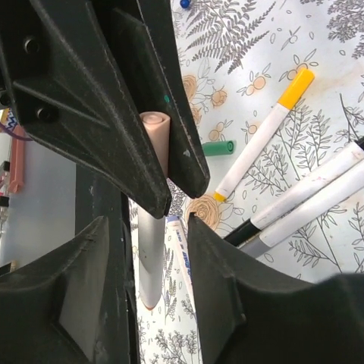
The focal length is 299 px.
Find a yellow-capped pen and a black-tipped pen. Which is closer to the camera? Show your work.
Yellow-capped pen: at (264, 132), depth ≈ 23.8 cm
Black-tipped pen: at (318, 178), depth ≈ 19.5 cm
Comparison: 19.5 < 23.8
Closer to the camera: black-tipped pen
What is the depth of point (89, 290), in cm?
10.3
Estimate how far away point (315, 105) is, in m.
0.219
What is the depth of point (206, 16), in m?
0.336
